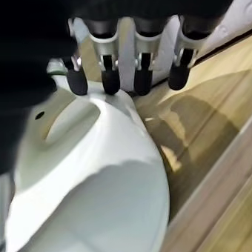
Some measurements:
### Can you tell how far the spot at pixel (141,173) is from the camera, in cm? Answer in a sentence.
The spot at pixel (141,173) has a depth from the camera of 9.6 centimetres.

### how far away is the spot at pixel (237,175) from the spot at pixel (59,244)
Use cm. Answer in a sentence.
The real-world distance between the spot at pixel (59,244) and the spot at pixel (237,175) is approximately 8.1 centimetres.

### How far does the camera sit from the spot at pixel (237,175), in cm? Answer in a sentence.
The spot at pixel (237,175) has a depth from the camera of 10.7 centimetres.

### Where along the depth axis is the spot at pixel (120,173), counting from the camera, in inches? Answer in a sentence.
From the viewpoint of this photo, the spot at pixel (120,173) is 3.7 inches away.

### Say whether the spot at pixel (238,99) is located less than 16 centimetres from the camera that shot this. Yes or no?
Yes.

